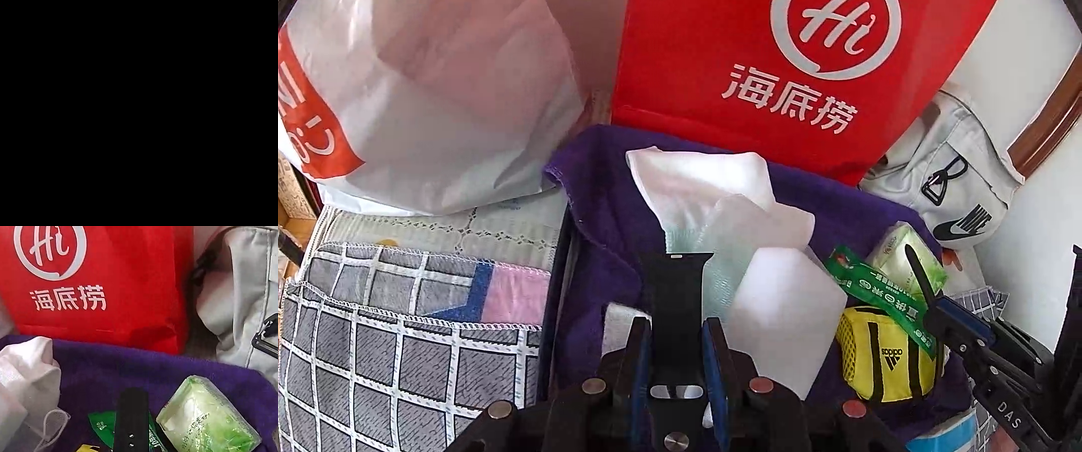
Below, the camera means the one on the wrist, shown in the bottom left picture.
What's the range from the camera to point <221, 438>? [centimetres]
About 13.5cm from the camera.
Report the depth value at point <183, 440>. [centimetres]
15.4cm from the camera.
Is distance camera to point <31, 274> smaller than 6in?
nope
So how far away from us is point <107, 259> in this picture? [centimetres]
Point <107, 259> sits about 18.8cm away.
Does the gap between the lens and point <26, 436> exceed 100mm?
yep
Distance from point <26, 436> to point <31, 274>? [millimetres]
The distance is about 164mm.
